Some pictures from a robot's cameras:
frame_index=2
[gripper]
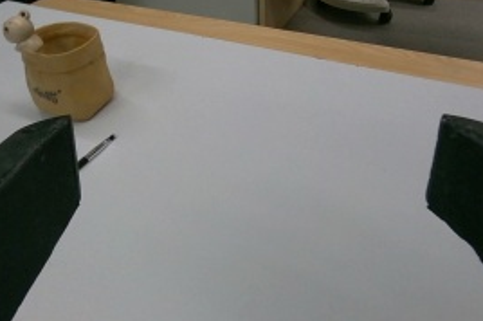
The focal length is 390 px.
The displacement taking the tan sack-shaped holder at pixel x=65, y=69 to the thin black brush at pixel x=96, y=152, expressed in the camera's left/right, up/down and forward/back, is 1.1 inches to the right, 2.9 inches down and 0.2 inches back.
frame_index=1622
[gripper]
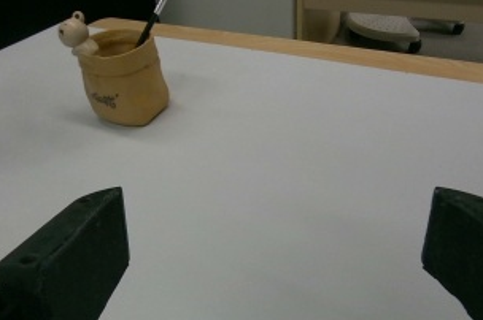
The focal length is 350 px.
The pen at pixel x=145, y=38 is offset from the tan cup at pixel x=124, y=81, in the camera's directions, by 0.6 inches to the right, 1.8 inches up and 0.6 inches forward.
